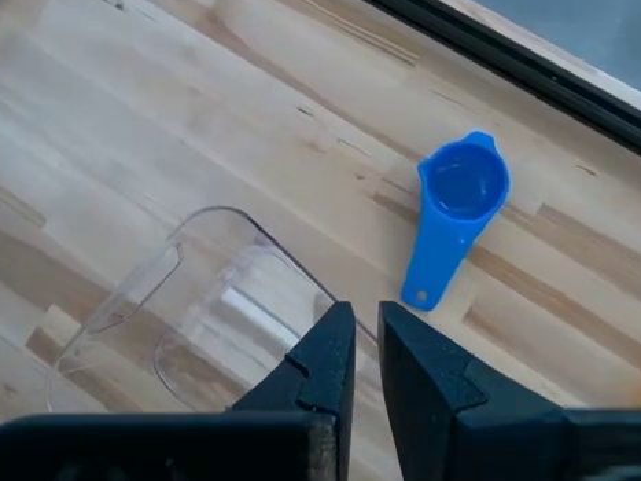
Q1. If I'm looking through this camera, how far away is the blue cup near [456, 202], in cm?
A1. It's roughly 33 centimeters from the lens.

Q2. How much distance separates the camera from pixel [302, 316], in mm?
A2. 360 millimeters or so.

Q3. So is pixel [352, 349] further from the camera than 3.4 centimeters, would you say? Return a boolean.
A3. True

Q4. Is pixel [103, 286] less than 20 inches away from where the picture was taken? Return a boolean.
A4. True

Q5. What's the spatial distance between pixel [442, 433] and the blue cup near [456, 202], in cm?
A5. roughly 29 centimeters

